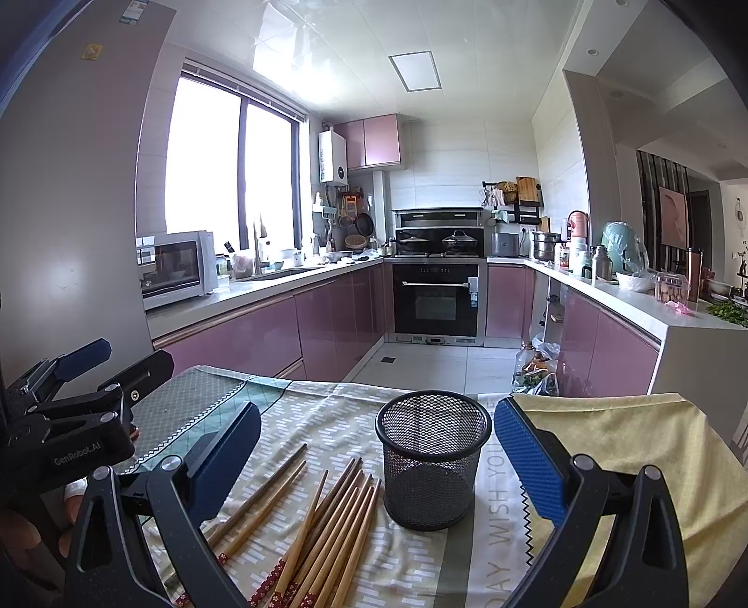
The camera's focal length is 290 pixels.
Is the oven at (437, 300) too wide for fingers limited to a 30 cm opening? (Y/N) Y.
Which side of the image should the yellow cloth at (606, 421) move toward to become horizontally centred? Left.
Does moving the yellow cloth at (606, 421) to where the oven at (437, 300) is mean moving it farther from the camera or closer to the camera? Farther.
Vertically in the image, from the yellow cloth at (606, 421) to the oven at (437, 300): up or down? Up.
